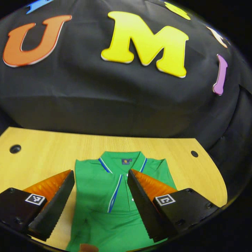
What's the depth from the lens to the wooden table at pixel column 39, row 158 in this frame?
289 millimeters
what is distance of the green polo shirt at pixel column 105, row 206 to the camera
223 millimeters
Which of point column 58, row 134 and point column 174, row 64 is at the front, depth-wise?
point column 174, row 64
